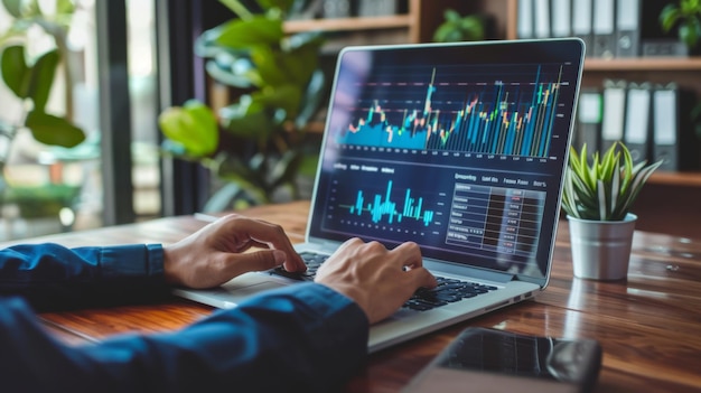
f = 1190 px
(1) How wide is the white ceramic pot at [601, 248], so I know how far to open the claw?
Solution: 0.09 m
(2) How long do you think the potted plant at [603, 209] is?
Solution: 0.14 m
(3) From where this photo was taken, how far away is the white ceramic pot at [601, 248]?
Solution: 1.26 m
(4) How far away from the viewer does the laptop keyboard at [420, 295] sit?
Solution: 1.14 m
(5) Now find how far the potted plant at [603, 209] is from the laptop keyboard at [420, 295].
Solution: 0.25 m
